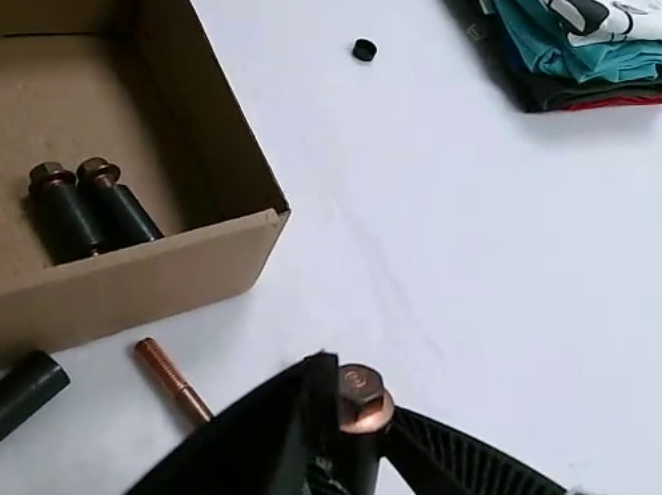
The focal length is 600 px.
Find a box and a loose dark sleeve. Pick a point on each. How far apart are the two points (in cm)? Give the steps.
Box: pixel (131, 290), depth ≈ 23.6 cm
Loose dark sleeve: pixel (16, 397), depth ≈ 22.6 cm
Gap in the image plane ≈ 5.5 cm
Depth gap = 23.6 - 22.6 = 1.0 cm
Straight-line distance = √(gap in the image plane² + depth gap²) = √(5.5² + 1.0²) = 5.6 cm
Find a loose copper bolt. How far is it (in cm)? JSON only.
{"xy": [172, 379], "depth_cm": 25.5}
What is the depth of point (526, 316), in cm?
34.7
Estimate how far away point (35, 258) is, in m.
0.27
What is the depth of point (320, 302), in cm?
30.7
